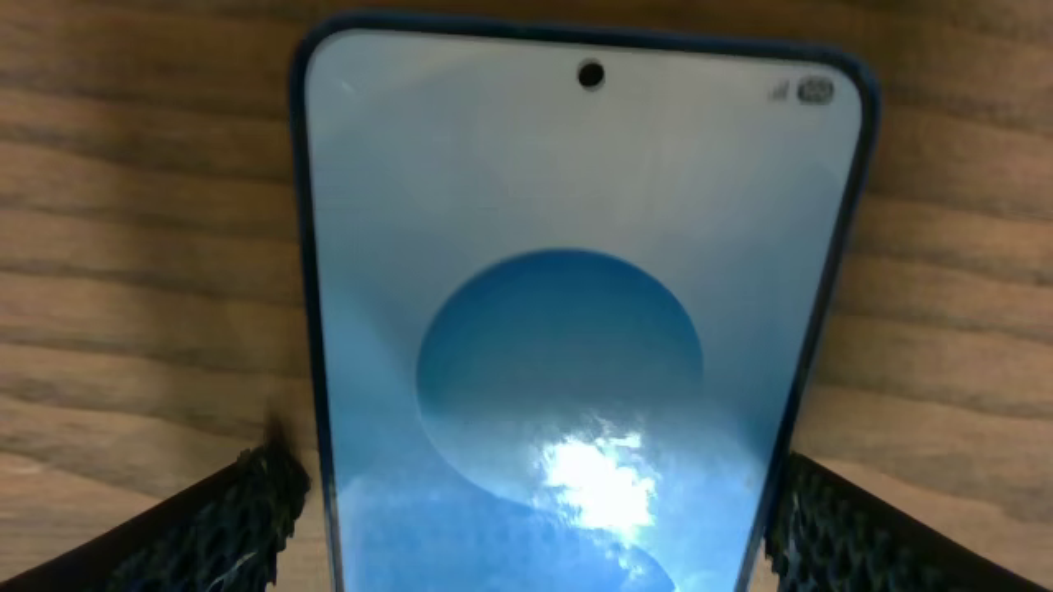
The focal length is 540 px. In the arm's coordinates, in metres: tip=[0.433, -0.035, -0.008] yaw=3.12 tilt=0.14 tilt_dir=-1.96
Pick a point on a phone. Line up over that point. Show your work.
Phone: pixel (579, 188)
Spot straight below the gripper: (525, 485)
Offset right in the image ≈ 0.007 m
Offset up in the image ≈ 0.053 m
Image right, in the arm's axes = (cos(yaw), sin(yaw)) = (cos(3.12), sin(3.12)) = (-1.000, 0.022)
Image up, in the arm's axes = (-sin(yaw), cos(yaw)) = (-0.022, -1.000)
Move = offset right * image right + offset up * image up = 0.007 * (-1.000, 0.022) + 0.053 * (-0.022, -1.000) = (-0.008, -0.053) m
New position = tip + move = (0.433, -0.035) + (-0.008, -0.053) = (0.425, -0.088) m
Distance to move = sqrt((-0.008)^2 + (-0.053)^2) = 0.054 m
Lined up already (within 0.02 m)? 0.054 >= 0.02, so no
